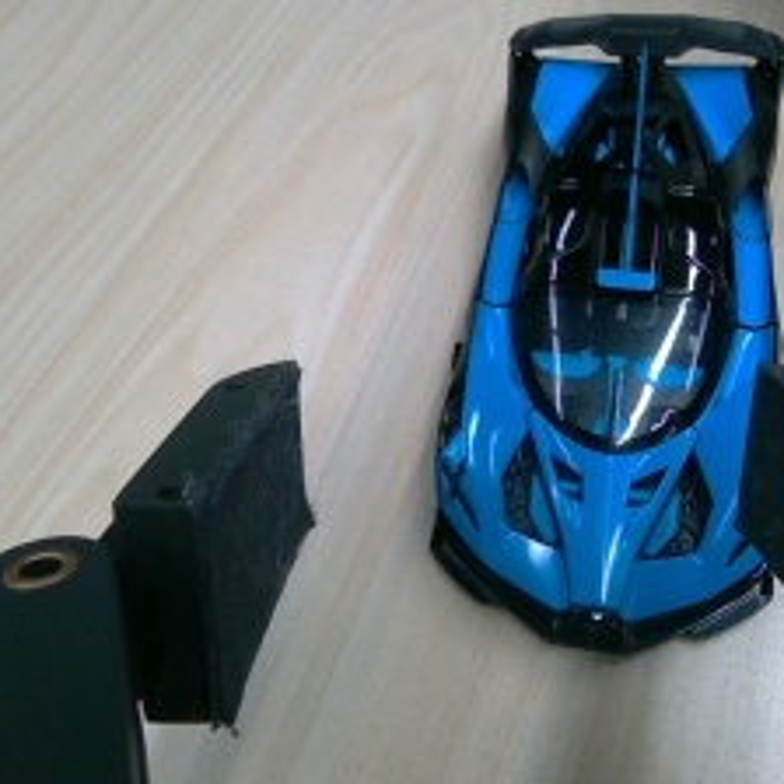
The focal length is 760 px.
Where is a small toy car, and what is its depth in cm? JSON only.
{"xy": [621, 344], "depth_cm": 15.2}
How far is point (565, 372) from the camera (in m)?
0.152
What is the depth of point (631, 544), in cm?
13.8
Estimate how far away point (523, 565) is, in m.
0.141
